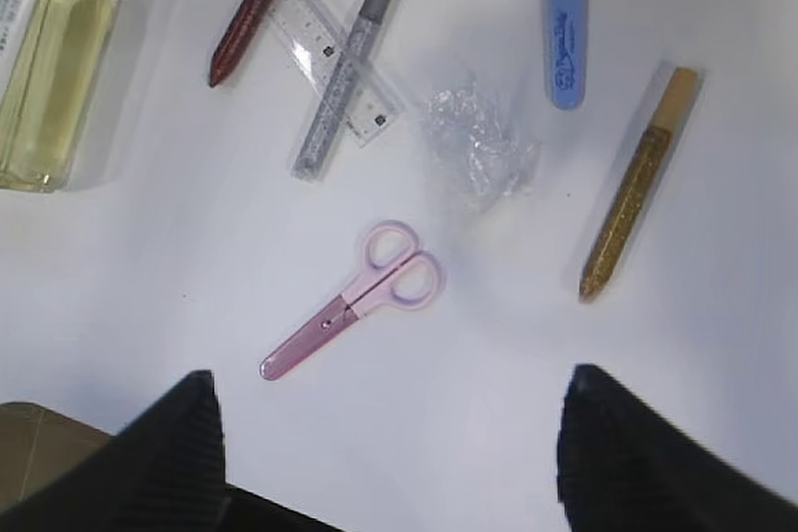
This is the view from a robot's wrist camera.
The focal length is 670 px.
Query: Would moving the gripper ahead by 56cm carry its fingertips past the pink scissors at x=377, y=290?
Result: yes
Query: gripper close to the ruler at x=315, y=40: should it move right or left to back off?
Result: right
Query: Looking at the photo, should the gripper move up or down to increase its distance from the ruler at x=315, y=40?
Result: down
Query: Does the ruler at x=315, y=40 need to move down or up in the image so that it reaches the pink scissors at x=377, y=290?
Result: down
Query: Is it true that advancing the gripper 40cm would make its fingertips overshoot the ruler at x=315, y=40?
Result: yes
